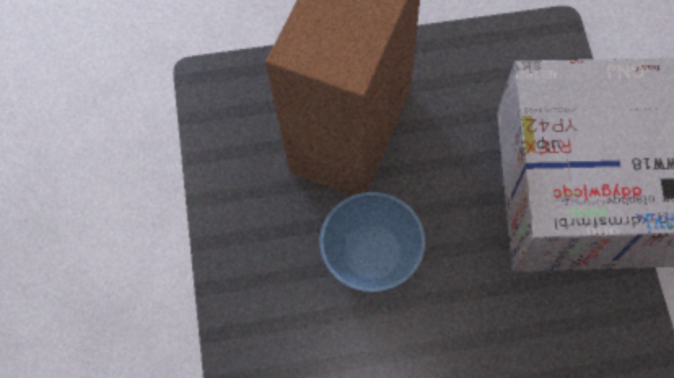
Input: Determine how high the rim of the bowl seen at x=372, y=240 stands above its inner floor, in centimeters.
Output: 2.7 centimetres.
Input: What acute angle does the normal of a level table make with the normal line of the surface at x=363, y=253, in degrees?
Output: 0 degrees.
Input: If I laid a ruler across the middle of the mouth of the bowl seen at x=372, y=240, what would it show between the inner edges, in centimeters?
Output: 7.8 centimetres.
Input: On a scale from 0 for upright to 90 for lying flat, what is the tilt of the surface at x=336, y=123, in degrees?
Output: 0 degrees.
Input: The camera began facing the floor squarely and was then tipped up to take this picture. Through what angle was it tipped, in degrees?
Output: 24 degrees.
